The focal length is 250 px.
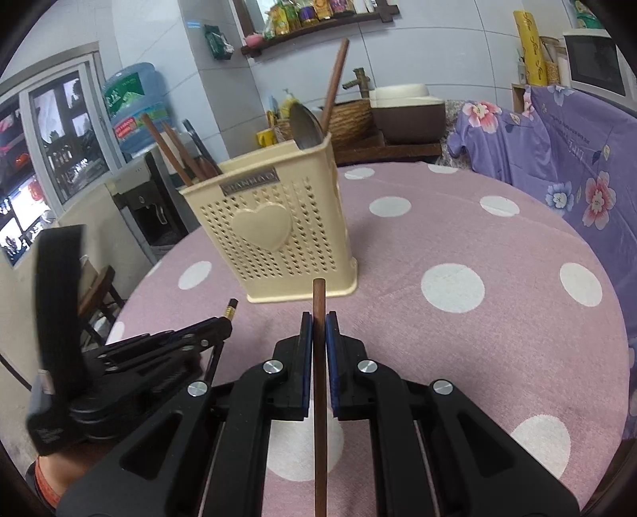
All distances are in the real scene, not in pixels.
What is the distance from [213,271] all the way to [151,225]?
85.9 cm

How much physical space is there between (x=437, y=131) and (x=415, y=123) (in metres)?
0.083

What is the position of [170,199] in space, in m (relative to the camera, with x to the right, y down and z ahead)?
(-0.580, -0.229, 0.822)

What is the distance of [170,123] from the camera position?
2.666ft

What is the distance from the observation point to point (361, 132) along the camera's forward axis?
780 mm

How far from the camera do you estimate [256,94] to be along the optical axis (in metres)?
1.040

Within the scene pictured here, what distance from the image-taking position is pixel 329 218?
20.4 cm

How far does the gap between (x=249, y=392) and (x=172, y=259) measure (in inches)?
19.24

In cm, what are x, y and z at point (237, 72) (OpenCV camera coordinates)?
(-38.9, -89.9, 88.8)

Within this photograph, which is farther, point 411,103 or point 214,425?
point 411,103

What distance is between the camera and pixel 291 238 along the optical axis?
0.725 ft

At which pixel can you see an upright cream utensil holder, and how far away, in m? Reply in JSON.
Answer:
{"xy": [279, 239], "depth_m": 0.221}

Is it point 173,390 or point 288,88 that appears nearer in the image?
point 173,390

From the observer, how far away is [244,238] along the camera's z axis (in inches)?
8.82

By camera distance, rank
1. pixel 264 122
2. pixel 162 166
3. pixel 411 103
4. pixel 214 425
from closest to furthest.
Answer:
pixel 214 425
pixel 411 103
pixel 162 166
pixel 264 122

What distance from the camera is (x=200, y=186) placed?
0.623 ft

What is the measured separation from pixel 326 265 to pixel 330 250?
0.017 metres

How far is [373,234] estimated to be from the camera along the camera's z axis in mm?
334
